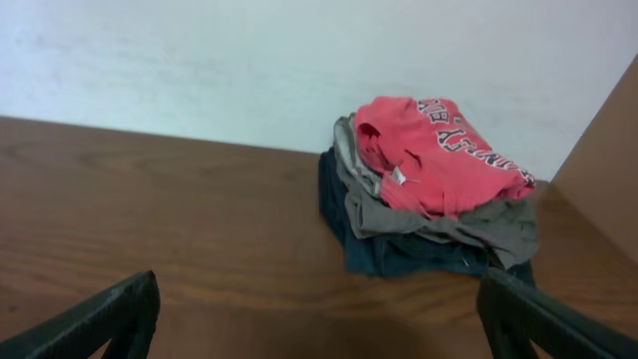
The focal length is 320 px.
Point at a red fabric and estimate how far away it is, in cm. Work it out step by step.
Location: (417, 138)
Edge pixels: (360, 154), (507, 160)
Span in the image = √((507 − 360)² + (160 − 154)²) = 147 px
Physical span ≈ 18.4 cm
Distance = focal length × physical span / span in the image = 320 × 18.4 / 147 = 40.1 cm
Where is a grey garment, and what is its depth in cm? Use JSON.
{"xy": [346, 150], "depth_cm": 48.9}
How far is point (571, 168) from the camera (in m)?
0.635
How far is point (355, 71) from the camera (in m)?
0.550
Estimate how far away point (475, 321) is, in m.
0.368
